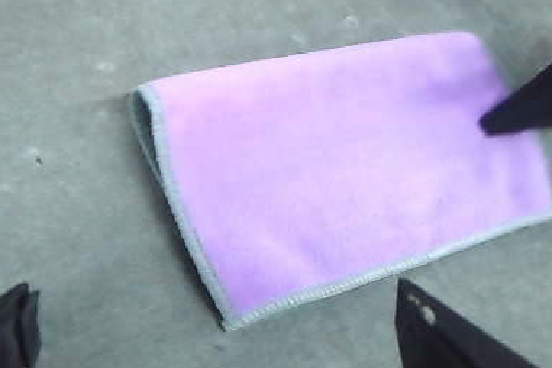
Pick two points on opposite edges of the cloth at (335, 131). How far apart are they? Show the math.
Real size ≈ 13.2 cm
Opposite edges: (309, 54), (385, 274)
Size in pixels = √((385 - 309)² + (274 - 54)²) = 233 px
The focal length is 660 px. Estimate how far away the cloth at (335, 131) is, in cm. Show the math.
Distance from the camera = focal length · real size / size in pixels = 660 · 13.2 / 233 = 37.4 cm
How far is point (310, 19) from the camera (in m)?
0.429
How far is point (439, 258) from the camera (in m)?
0.356
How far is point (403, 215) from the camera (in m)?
0.359
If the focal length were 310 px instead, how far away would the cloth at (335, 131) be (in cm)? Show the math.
Distance from the camera = focal length · real size / size in pixels = 310 · 13.2 / 233 = 17.6 cm
